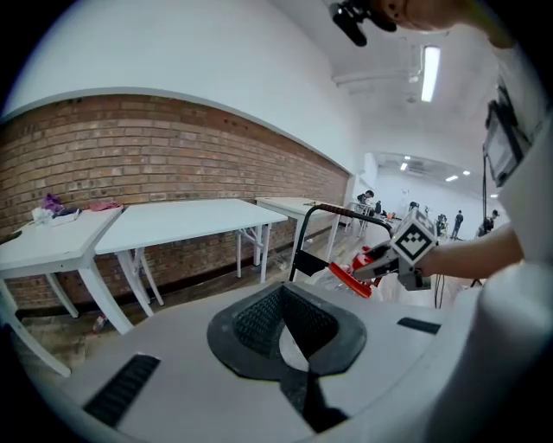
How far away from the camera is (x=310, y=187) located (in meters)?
1.858

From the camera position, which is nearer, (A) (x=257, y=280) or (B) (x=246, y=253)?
(A) (x=257, y=280)

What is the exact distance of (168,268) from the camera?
792 mm

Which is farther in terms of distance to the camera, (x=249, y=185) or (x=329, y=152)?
(x=329, y=152)

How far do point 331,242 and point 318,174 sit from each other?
1067 millimetres

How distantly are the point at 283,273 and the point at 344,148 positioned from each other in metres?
2.336

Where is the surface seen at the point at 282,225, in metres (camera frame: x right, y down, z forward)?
(0.055, 0.071, 1.641)

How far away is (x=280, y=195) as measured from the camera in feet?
4.790

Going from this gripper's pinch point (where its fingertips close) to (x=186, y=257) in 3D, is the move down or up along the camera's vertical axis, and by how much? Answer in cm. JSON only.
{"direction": "down", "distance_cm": 24.5}

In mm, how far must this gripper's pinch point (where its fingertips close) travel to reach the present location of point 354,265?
260

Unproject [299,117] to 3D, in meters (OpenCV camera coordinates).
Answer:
(0.214, -1.058, 1.137)

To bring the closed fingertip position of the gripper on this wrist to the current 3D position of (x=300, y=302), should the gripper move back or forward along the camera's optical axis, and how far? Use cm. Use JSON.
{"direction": "back", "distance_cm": 2.8}

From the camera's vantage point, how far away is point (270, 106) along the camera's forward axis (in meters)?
0.884

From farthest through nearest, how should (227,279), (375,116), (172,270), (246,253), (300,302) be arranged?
(375,116) → (246,253) → (227,279) → (172,270) → (300,302)

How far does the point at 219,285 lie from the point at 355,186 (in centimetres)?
348.2

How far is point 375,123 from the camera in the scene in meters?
2.336

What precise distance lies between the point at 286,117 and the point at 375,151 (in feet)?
9.190

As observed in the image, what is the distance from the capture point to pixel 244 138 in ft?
3.168

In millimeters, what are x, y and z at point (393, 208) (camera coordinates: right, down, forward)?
(4958, -466, 4563)

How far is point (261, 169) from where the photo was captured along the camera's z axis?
3.865 ft

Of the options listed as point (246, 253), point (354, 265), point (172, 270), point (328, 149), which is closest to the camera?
point (354, 265)

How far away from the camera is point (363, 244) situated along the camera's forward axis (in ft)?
7.471

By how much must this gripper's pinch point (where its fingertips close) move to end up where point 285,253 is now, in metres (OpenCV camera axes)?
(0.086, 0.398, 1.623)

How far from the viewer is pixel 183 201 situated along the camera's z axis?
784 mm

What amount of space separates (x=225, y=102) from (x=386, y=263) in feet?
3.678

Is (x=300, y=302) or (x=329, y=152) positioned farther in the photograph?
(x=329, y=152)

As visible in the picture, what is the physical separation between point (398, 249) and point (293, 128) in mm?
1345
